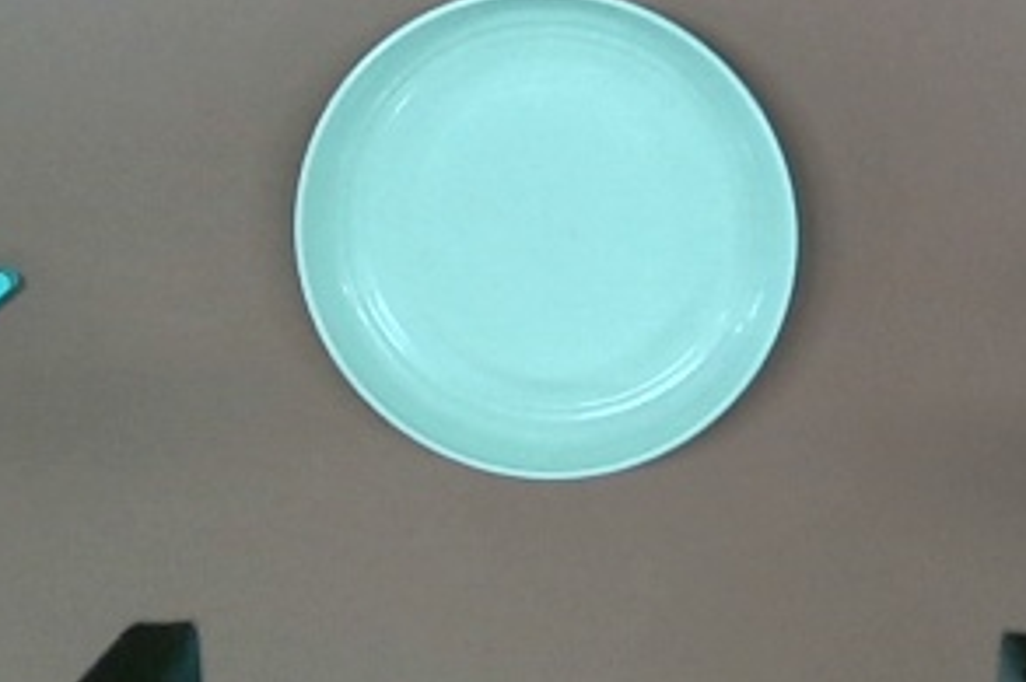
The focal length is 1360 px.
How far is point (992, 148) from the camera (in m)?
0.544
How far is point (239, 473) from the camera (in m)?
0.583
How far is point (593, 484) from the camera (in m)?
0.575
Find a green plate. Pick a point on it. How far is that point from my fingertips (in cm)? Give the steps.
Where the fingertips would meet: pixel (612, 662), depth: about 16.4 cm
Green plate: pixel (541, 190), depth: about 54.9 cm
Ahead = object depth - fingertip depth = 54.9 - 16.4 = 38.5 cm
Right of the fingertips: about -5.4 cm
Down from the fingertips: about -5.1 cm
Total distance = sqrt(ahead^2 + right^2 + down^2) = sqrt(38.5^2 + (-5.4)^2 + (-5.1)^2) = 39.2 cm
